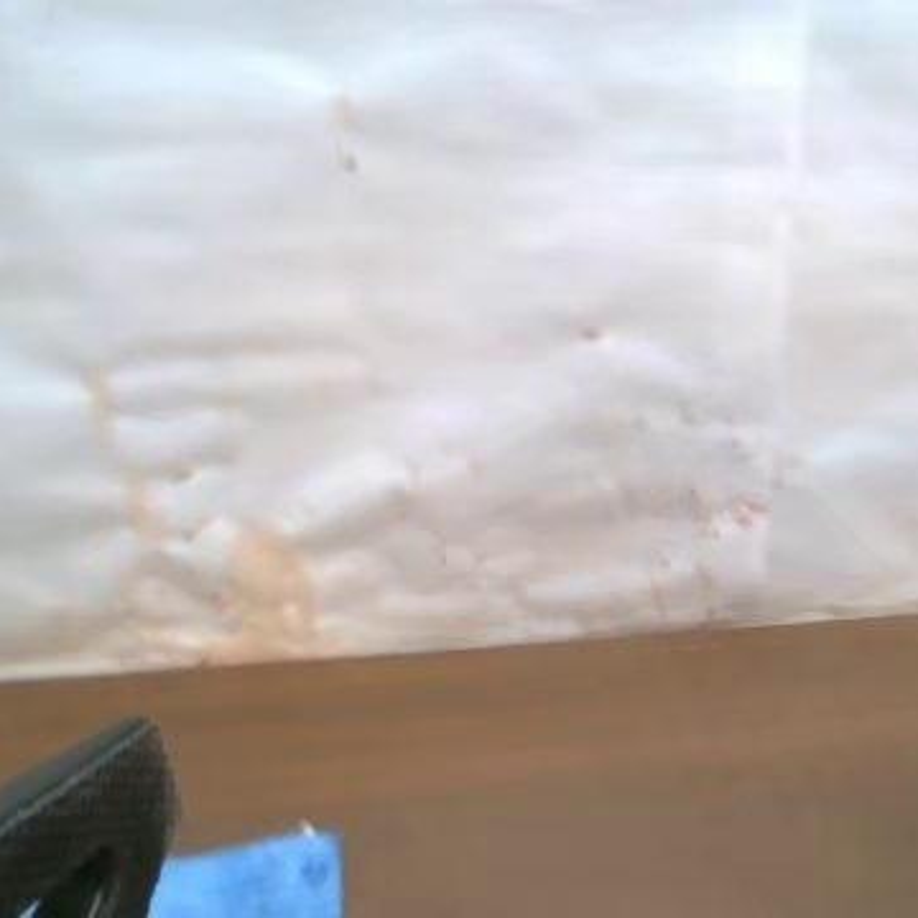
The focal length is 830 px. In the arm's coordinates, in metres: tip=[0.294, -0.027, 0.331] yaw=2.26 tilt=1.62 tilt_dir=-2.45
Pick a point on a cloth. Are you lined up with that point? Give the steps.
Cloth: at (271, 878)
Where the gripper would land if lowered vertically: below the image
Gap right in the image ~ -0.165 m
Gap up in the image ~ 0.238 m
Image right, in the arm's axes = (cos(yaw), sin(yaw)) = (cos(2.26), sin(2.26)) = (-0.636, 0.772)
Image up, in the arm's axes = (-sin(yaw), cos(yaw)) = (-0.772, -0.636)
Move = gap right * image right + gap up * image up = -0.165 * (-0.636, 0.772) + 0.238 * (-0.772, -0.636) = (-0.079, -0.279) m
Goal = tip + move = (0.294, -0.027) + (-0.079, -0.279) = (0.215, -0.306) m
Length of the move = sqrt((-0.079)**2 + (-0.279)**2) = 0.290 m
Lined up (within 0.02 m)? 0.290 >= 0.02, so no
